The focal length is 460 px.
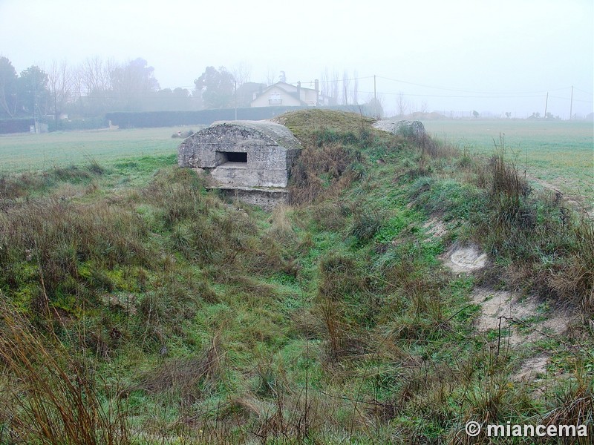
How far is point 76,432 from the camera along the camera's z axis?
8.59 ft

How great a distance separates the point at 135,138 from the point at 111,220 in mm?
28401

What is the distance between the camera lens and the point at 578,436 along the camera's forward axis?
105 inches

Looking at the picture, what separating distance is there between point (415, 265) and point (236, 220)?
4.15 metres

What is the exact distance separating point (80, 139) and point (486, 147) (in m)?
25.1

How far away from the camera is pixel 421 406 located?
3.45 m

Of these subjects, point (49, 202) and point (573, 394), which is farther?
point (49, 202)

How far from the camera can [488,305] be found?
5.27 m

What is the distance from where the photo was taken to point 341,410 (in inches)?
145

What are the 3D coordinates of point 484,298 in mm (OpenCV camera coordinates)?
(2236, 908, 5441)

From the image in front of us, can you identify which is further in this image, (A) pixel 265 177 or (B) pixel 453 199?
(A) pixel 265 177

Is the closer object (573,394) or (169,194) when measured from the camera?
(573,394)

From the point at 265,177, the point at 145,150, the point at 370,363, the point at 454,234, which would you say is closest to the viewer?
the point at 370,363

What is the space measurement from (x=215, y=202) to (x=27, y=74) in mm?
35604

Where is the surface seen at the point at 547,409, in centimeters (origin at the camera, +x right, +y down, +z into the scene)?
(168, 126, 306)

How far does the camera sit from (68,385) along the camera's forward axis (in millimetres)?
2756

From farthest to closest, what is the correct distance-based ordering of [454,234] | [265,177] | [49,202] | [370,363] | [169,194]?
1. [265,177]
2. [169,194]
3. [49,202]
4. [454,234]
5. [370,363]

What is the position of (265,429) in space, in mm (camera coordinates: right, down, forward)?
(-220, 1441, 3178)

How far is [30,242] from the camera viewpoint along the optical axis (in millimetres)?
6094

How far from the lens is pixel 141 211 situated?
8.68 m

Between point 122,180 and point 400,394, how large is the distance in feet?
34.5

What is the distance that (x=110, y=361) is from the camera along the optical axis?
4.98m

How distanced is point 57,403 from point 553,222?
19.9 feet
